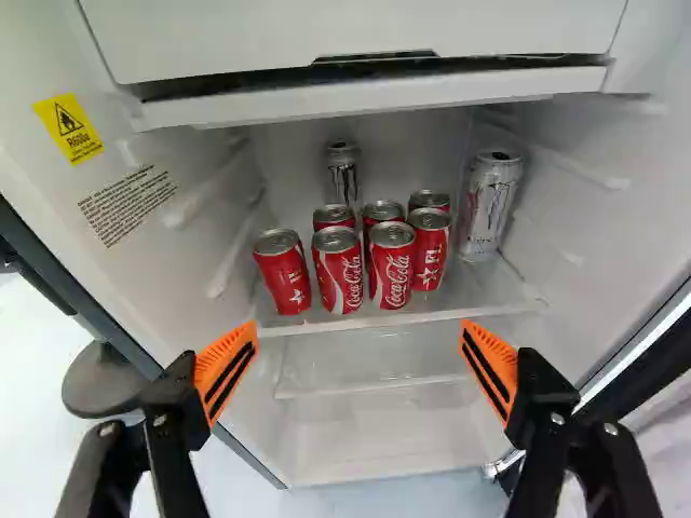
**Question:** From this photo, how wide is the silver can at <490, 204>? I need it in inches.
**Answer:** 2 in

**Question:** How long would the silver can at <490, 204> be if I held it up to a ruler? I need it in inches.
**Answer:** 6 in

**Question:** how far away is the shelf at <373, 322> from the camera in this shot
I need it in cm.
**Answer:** 33 cm

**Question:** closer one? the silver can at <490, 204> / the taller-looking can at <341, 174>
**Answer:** the silver can

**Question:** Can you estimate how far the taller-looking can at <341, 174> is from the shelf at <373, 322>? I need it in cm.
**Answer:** 23 cm

